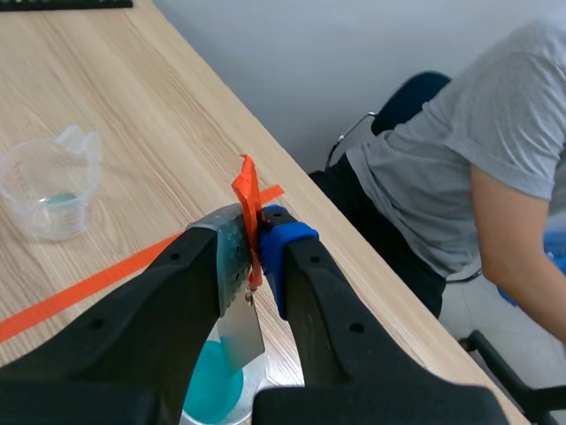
The surface at <438, 373> lies at roughly 48 cm from the camera.
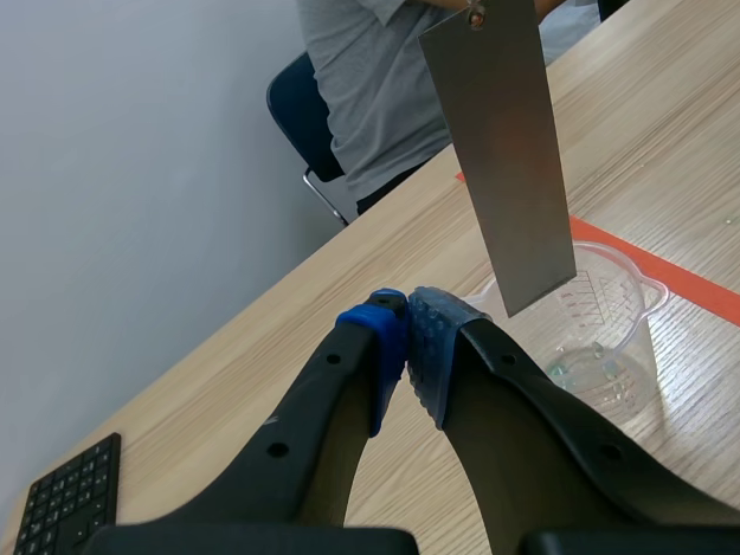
The surface at <683, 380> lies at roughly 27 cm from the camera.
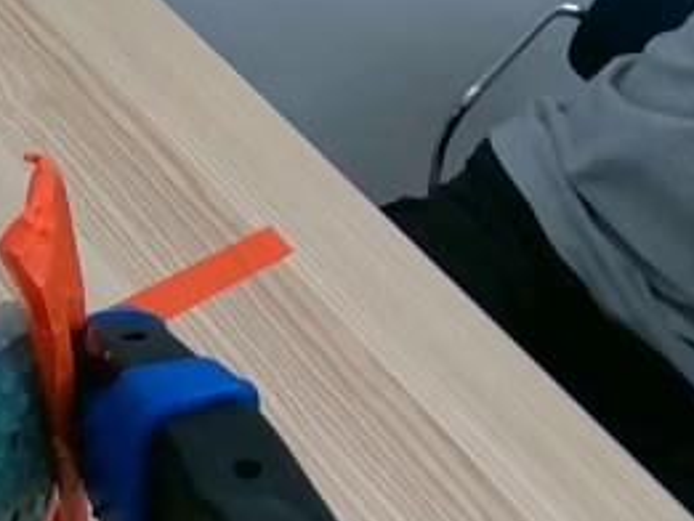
The surface at <551, 30> lies at roughly 97 cm from the camera.
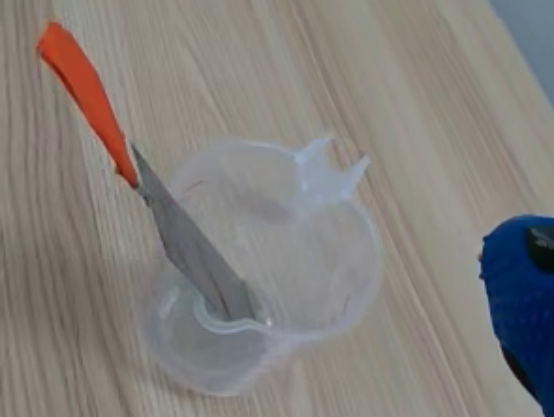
The surface at <430, 51> lies at roughly 57 cm from the camera.
